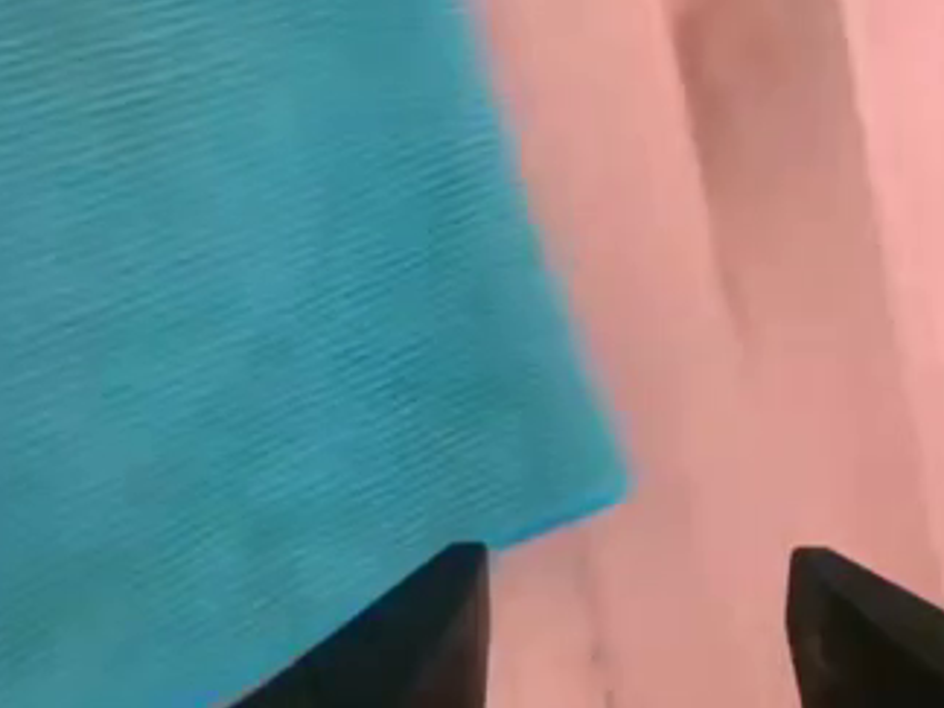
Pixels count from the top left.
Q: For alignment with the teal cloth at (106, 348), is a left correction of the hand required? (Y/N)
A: Y
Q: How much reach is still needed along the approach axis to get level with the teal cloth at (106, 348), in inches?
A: 1.8 in
